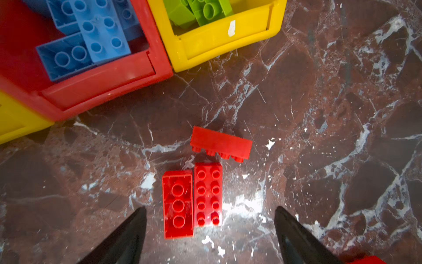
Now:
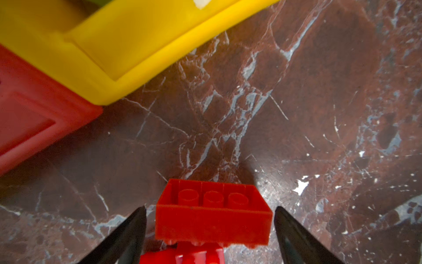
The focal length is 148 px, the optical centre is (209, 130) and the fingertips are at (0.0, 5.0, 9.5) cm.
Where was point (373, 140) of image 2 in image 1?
[312, 123]
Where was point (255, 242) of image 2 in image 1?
[242, 155]
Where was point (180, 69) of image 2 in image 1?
[210, 65]
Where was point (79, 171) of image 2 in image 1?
[140, 112]
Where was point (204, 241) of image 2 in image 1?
[215, 150]
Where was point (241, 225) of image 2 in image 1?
[236, 145]
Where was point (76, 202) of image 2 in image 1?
[134, 131]
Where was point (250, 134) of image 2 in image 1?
[243, 107]
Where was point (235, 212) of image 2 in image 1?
[233, 137]
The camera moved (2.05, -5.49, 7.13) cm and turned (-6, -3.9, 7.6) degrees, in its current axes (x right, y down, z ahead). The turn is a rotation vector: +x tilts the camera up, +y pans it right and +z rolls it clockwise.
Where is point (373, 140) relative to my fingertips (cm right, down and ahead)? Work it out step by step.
Same point in image 1: (312, 123)
Lens distortion: small
Corrected for the turn = (312, 123) rotated by (6, 3.9, -7.6) degrees = (326, 91)
Disparity in y = 91 - 140 = -49 px
Pixels from centre = 91 - 130 = -39 px
Depth = (focal length × move down - pixels from centre × move ahead) / disparity = (148 × (-5.49) - (-39) × 7.13) / (-49) = (-812.52 - (-278.07)) / (-49) = -534.45 / (-49) = 10.9 cm
Right of the camera = (x - centre x) × depth / focal length = (373 - 209) × 10.9 / 148 = 12.1 cm
Down from the camera = (y - centre y) × depth / focal length = (140 - 130) × 10.9 / 148 = 0.7 cm
From the fingertips = (right, down, depth) - fingertips = (12.1, 0.7, 10.9) - (0.0, 5.0, 9.5) = (12.1, -4.3, 1.4) cm
Between the fingers? no
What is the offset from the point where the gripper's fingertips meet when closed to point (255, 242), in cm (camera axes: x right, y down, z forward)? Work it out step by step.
Same point in image 1: (242, 155)
Lens distortion: small
Corrected for the turn = (242, 155) rotated by (6, 3.9, -7.6) degrees = (254, 134)
Disparity in y = 134 - 242 = -108 px
Pixels from centre = 134 - 130 = 4 px
Depth = (focal length × move down - pixels from centre × move ahead) / disparity = (148 × (-5.49) - 4 × 7.13) / (-108) = (-812.52 - 28.52) / (-108) = -841.04 / (-108) = 7.8 cm
Right of the camera ≈ 2.4 cm
Down from the camera ≈ 5.5 cm
From the fingertips = (right, down, depth) - fingertips = (2.4, 5.5, 7.8) - (0.0, 5.0, 9.5) = (2.4, 0.5, -1.7) cm
Between the fingers? maybe
